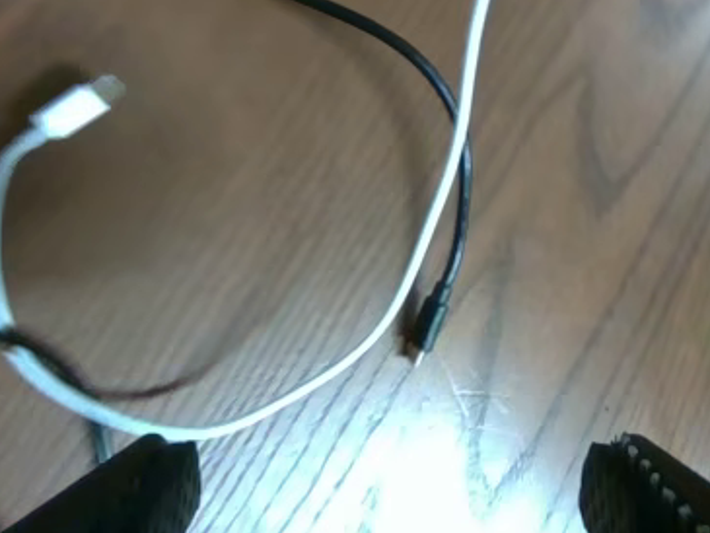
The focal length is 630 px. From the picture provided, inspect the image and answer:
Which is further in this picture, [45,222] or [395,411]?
[395,411]

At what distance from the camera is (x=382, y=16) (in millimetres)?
237

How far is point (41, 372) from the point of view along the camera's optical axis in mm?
192

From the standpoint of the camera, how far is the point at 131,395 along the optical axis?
0.663ft

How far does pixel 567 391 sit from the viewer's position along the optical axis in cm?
26.6

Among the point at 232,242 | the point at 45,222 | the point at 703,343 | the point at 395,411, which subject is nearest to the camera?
the point at 45,222

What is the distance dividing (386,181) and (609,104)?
0.120m

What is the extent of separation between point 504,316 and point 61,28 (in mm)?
187

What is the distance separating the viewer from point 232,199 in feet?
0.704

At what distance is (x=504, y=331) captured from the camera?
254 millimetres

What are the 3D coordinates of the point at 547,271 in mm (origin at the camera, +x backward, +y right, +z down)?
(-263, 82, 2)

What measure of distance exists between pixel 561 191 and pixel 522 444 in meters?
0.107

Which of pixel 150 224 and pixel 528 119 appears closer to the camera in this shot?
pixel 150 224

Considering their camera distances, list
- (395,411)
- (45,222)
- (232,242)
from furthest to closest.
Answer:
(395,411) → (232,242) → (45,222)

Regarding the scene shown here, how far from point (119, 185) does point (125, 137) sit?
0.051 feet

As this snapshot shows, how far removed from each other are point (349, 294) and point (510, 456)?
0.096 meters

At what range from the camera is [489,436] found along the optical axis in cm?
25.1

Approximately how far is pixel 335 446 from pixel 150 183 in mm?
110

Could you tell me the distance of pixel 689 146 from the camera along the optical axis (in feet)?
0.971

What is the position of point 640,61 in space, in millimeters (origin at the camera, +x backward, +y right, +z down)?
(-286, 135, -97)

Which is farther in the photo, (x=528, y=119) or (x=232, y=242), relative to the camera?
(x=528, y=119)

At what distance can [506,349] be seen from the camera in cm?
25.5

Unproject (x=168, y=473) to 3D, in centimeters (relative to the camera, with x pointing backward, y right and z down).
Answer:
(-9.4, -2.7, 3.0)
